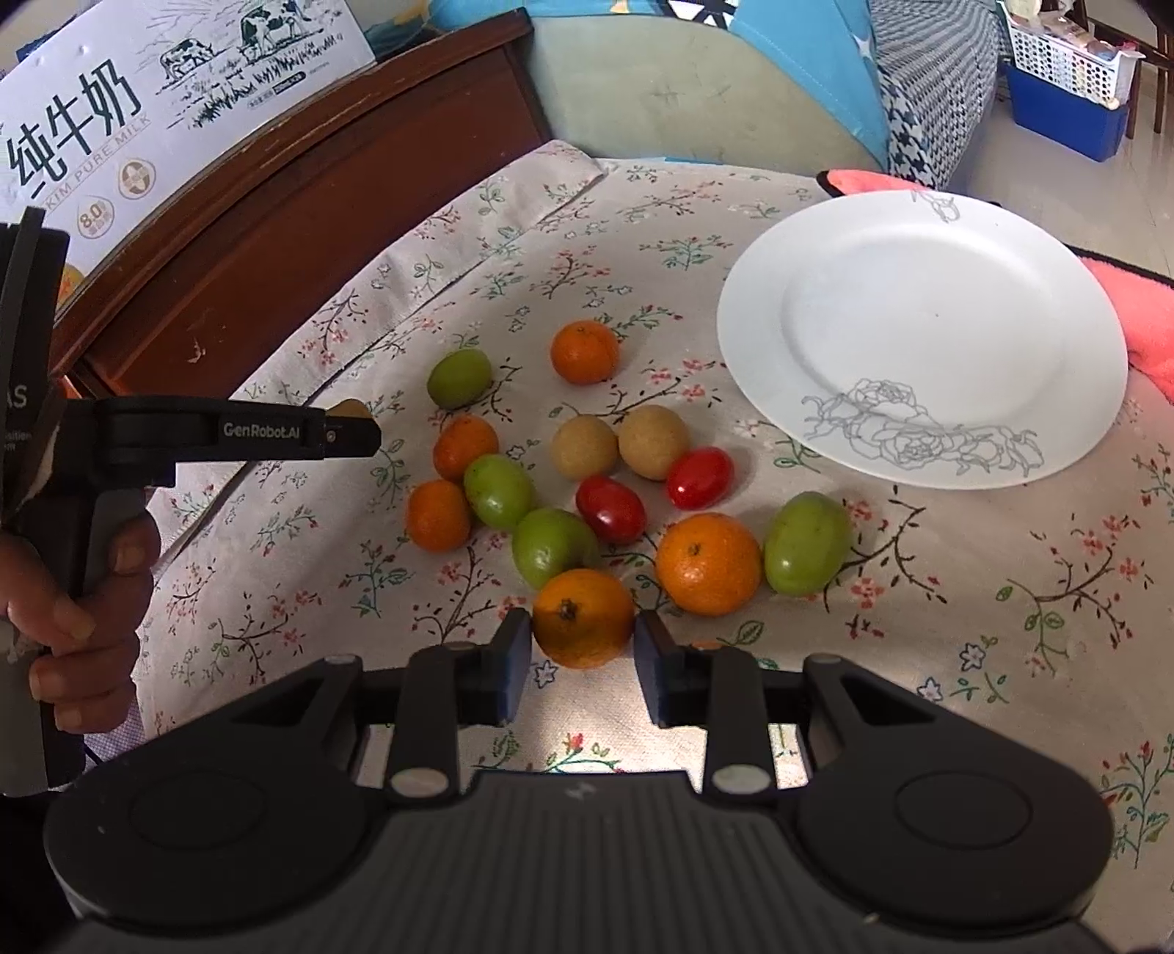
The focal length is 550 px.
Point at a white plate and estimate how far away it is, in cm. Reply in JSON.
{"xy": [927, 339], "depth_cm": 20.1}
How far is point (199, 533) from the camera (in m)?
0.31
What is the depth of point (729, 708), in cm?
7.5
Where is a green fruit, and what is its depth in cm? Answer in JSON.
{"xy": [808, 538], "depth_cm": 15.5}
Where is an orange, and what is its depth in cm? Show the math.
Position in the image: (706, 558)
Opposite edges: (681, 521), (738, 607)
Size in pixels = √((738 - 681)² + (607 - 521)²) = 103 px
True size ≈ 3.2 cm
Depth = focal length × true size / size in pixels = 550 × 3.2 / 103 = 17.1 cm
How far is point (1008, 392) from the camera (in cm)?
16.9
